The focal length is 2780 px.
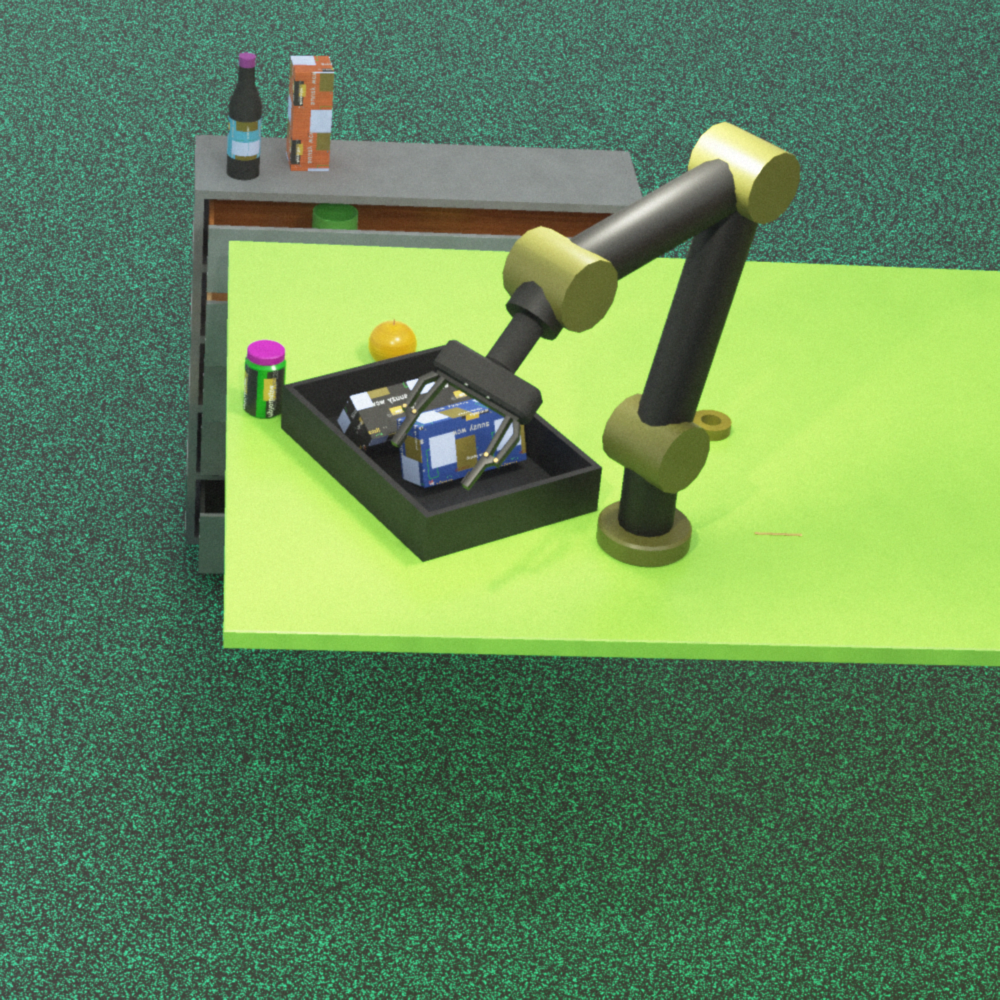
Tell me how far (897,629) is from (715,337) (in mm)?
478

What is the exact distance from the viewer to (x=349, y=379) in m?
4.17

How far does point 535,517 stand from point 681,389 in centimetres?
30.7

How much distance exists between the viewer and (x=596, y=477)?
157.43 inches

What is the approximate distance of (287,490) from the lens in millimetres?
4012

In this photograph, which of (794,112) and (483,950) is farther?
(794,112)

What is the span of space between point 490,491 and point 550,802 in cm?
94.9

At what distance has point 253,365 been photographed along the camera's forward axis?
4.13 meters

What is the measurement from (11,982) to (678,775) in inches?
49.43

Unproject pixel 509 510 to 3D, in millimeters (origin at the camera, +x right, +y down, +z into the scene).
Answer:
(13, 15, 3931)

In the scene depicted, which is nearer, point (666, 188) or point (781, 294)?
point (666, 188)

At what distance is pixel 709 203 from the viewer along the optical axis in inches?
144.66

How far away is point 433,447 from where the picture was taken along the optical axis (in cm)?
400.3

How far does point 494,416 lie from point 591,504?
192 millimetres

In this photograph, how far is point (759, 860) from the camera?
4.74 meters

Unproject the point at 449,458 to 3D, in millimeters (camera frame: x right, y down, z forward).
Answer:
(-73, -60, 4023)

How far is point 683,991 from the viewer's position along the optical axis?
4.45m

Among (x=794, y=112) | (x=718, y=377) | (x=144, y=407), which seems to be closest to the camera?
(x=718, y=377)

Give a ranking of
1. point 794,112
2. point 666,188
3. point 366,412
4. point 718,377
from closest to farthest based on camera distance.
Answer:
point 666,188, point 366,412, point 718,377, point 794,112

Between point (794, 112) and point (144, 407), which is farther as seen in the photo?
point (794, 112)

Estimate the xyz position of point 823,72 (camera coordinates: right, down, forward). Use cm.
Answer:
(88.7, -117.2, 761.3)

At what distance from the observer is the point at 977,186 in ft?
23.23

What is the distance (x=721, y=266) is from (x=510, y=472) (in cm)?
52.7
